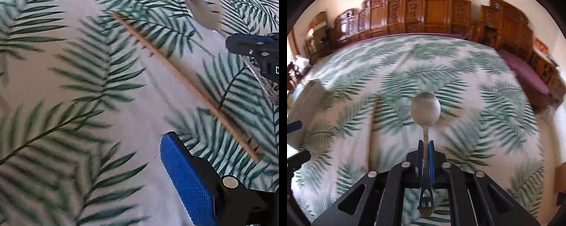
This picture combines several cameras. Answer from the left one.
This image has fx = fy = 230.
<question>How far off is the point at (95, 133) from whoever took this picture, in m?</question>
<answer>It's about 0.167 meters away.</answer>
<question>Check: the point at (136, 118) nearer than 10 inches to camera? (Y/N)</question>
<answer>Y</answer>
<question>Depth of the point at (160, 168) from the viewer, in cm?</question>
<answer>It's about 16.7 centimeters away.</answer>
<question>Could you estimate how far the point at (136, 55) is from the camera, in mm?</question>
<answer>Its depth is about 207 millimeters.</answer>
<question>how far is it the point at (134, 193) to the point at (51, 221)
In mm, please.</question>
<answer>I get 59 millimeters.</answer>
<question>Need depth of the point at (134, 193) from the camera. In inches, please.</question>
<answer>It's roughly 6.1 inches from the lens.</answer>
